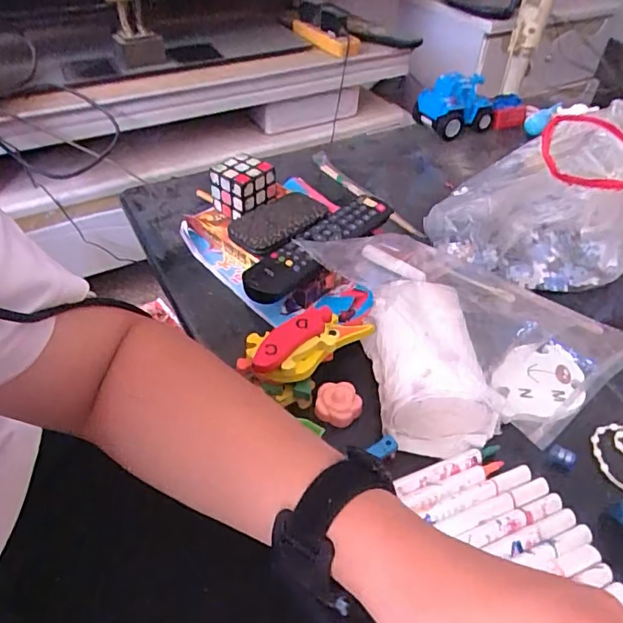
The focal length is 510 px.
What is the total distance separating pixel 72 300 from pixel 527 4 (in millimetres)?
1022

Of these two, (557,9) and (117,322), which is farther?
(557,9)

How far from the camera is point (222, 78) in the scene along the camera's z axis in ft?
2.98

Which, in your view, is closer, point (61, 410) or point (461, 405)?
point (61, 410)

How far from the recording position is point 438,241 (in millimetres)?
528

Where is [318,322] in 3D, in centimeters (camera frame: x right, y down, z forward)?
(0.6, 0.9, 41.1)

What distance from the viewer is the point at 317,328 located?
410 mm

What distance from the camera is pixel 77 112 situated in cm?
76.5

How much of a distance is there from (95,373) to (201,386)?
0.06 metres

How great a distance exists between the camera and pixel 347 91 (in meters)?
1.01

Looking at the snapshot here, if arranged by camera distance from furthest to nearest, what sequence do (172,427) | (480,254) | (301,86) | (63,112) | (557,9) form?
(557,9) → (301,86) → (63,112) → (480,254) → (172,427)

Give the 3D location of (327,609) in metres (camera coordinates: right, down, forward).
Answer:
(0.008, 0.150, 0.257)

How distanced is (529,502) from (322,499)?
0.19 meters

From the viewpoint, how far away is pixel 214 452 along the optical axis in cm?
28.5

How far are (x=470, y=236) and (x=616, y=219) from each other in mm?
139

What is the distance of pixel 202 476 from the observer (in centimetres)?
28.8

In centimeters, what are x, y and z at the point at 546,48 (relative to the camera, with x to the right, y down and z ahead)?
(57.8, -64.7, 125.0)

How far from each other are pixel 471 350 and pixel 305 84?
29.56 inches

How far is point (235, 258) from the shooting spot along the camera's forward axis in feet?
1.75

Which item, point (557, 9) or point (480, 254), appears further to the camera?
point (557, 9)

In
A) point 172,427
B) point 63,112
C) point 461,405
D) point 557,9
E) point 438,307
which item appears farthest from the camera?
point 557,9

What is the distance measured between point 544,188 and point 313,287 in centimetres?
26.8

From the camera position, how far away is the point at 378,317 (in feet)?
1.46
